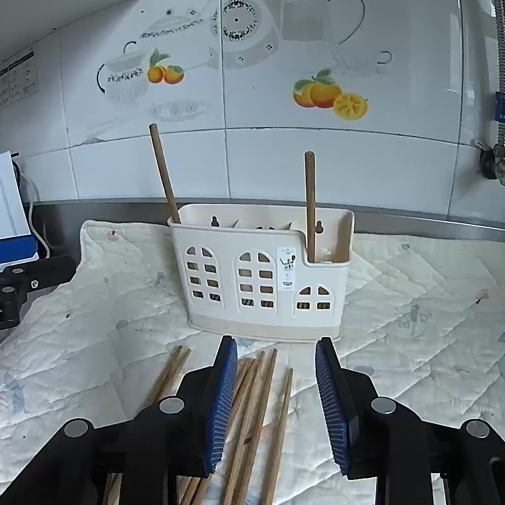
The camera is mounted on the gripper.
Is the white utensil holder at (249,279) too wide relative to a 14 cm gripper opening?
yes
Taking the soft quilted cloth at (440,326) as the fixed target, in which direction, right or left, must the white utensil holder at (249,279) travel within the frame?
right
